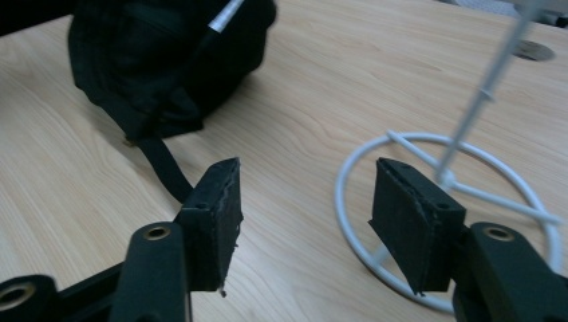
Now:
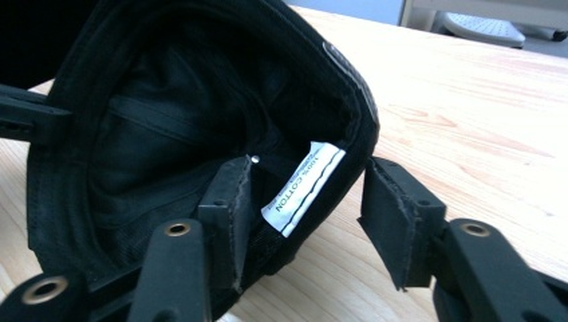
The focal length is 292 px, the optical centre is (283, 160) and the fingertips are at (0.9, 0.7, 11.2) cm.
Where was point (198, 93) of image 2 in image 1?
[187, 5]
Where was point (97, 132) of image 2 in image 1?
[114, 26]
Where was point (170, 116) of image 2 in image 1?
[169, 18]
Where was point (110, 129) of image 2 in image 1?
[124, 25]
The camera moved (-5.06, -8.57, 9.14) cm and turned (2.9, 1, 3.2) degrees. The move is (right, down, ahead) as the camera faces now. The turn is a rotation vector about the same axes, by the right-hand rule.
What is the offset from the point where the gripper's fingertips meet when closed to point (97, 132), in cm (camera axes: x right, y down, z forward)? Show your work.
Match in image 1: (114, 26)
Lens distortion: small
Without the rotation = (114, 26) rotated by (-2.9, -1, -3.2) degrees = (104, 52)
Parallax in y = 52 - 132 = -80 px
Pixels from centre = 52 - 160 = -108 px
Depth = (focal length · move down - pixels from centre · move ahead) / parallax = (292 · (-8.57) - (-108) · 9.14) / (-80) = (-2502.44 - (-987.12)) / (-80) = -1515.32 / (-80) = 18.9 cm
Right of the camera ≈ -12.2 cm
Down from the camera ≈ -1.9 cm
Offset = (right, down, depth) - fingertips = (-12.2, -1.9, 18.9) - (0.9, 0.7, 11.2) = (-13.1, -2.6, 7.7) cm
Is that point where the fingertips would close? no
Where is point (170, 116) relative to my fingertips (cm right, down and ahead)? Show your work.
Match in image 1: (169, 18)
Lens distortion: small
Without the rotation = (169, 18) rotated by (-2.9, -1, -3.2) degrees = (158, 41)
Parallax in y = 41 - 116 = -75 px
Pixels from centre = 41 - 160 = -119 px
Depth = (focal length · move down - pixels from centre · move ahead) / parallax = (292 · (-8.57) - (-119) · 9.14) / (-75) = (-2502.44 - (-1087.66)) / (-75) = -1414.78 / (-75) = 18.9 cm
Right of the camera = (x - centre x) · depth / focal length = (170 - 283) · 18.9 / 292 = -7.3 cm
Down from the camera = (y - centre y) · depth / focal length = (116 - 160) · 18.9 / 292 = -2.8 cm
Offset = (right, down, depth) - fingertips = (-7.3, -2.8, 18.9) - (0.9, 0.7, 11.2) = (-8.2, -3.5, 7.7) cm
Is that point where the fingertips would close? no
